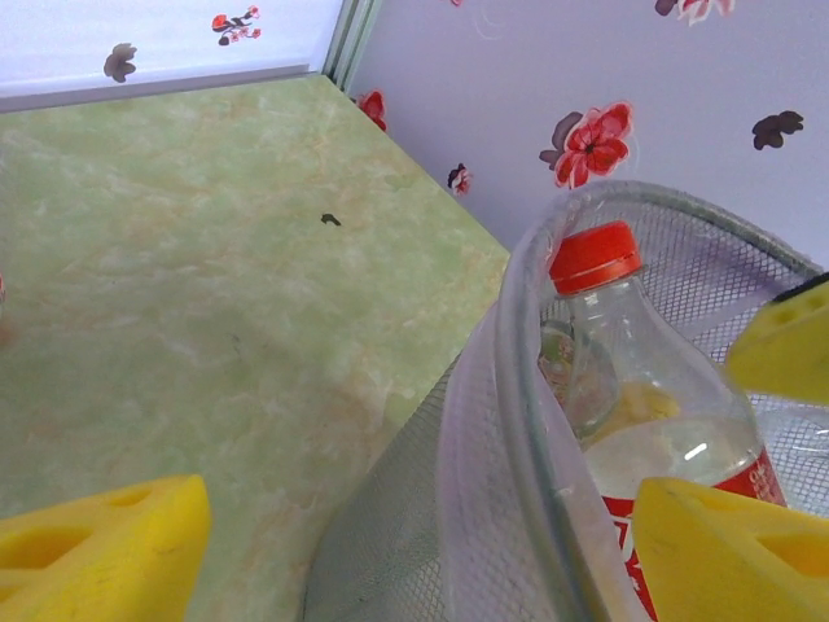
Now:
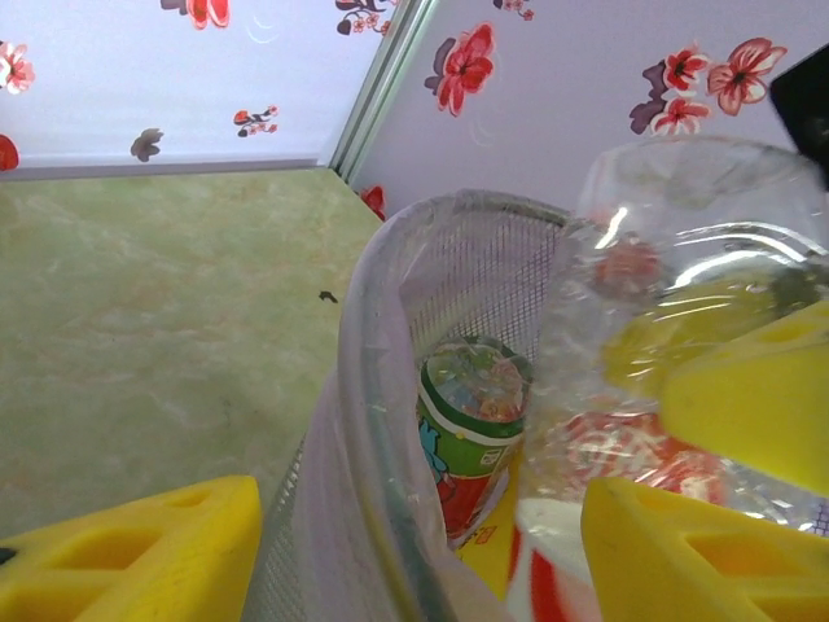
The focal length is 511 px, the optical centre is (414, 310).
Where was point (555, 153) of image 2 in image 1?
[568, 44]
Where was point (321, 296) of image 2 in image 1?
[324, 219]
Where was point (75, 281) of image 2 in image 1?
[66, 223]
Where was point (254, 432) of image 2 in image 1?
[266, 366]
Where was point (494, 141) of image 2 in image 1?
[501, 33]
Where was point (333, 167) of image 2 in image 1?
[327, 73]
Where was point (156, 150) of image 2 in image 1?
[131, 69]
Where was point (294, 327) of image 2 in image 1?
[298, 254]
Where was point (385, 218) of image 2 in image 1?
[386, 126]
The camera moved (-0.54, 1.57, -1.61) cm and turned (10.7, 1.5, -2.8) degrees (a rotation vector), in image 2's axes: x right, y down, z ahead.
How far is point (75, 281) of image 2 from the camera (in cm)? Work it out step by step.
In image 1: (66, 223)
Lens distortion: small
Corrected for the turn = (66, 223) rotated by (-10.7, -1.5, 2.8) degrees = (55, 301)
Shift in x = 55 - 75 = -20 px
Pixels from centre = 55 - 414 = -359 px
Depth = (focal length · move right - pixels from centre · move ahead) / shift = (511 · (-0.54) - (-359) · (-1.61)) / (-20) = (-275.94 - 577.99) / (-20) = -853.93 / (-20) = 42.7 cm
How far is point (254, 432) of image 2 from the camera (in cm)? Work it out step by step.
In image 1: (266, 366)
Lens distortion: small
Corrected for the turn = (266, 366) rotated by (-10.7, -1.5, 2.8) degrees = (240, 458)
Shift in y = 458 - 432 = 26 px
Pixels from centre = 458 - 310 = 148 px
Depth = (focal length · move down - pixels from centre · move ahead) / shift = (511 · 1.57 - 148 · (-1.61)) / 26 = (802.27 - (-238.28)) / 26 = 1040.55 / 26 = 40.0 cm
